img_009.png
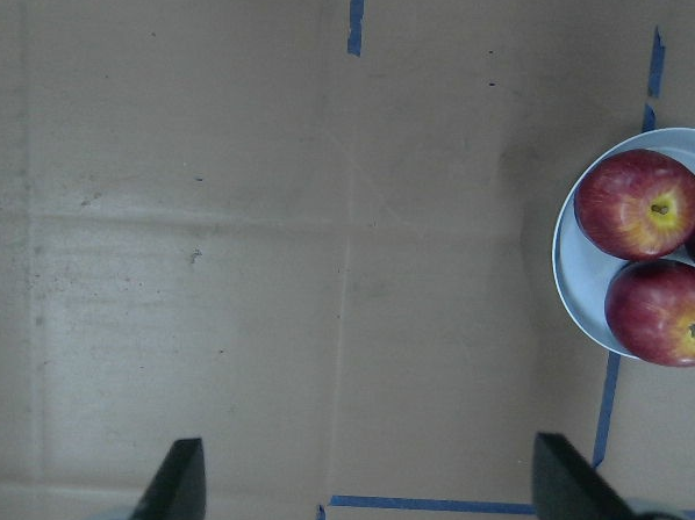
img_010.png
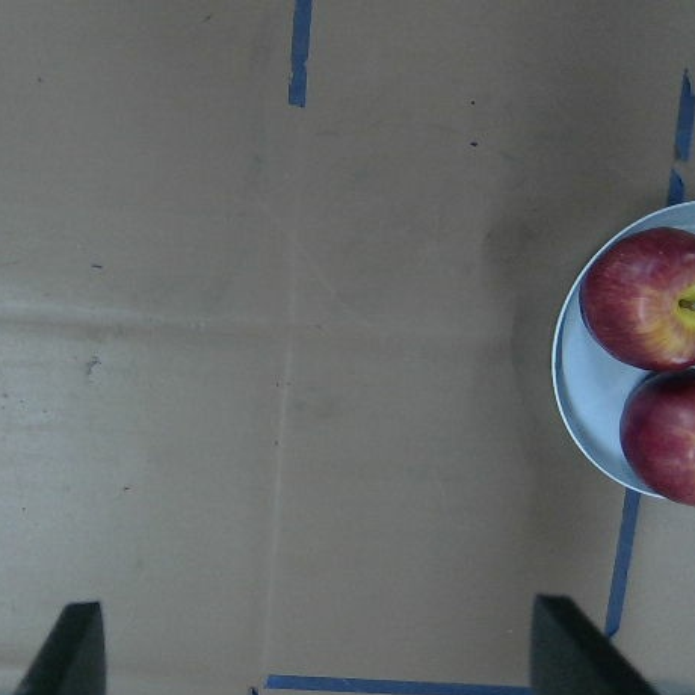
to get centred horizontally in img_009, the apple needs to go left.
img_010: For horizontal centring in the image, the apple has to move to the left.
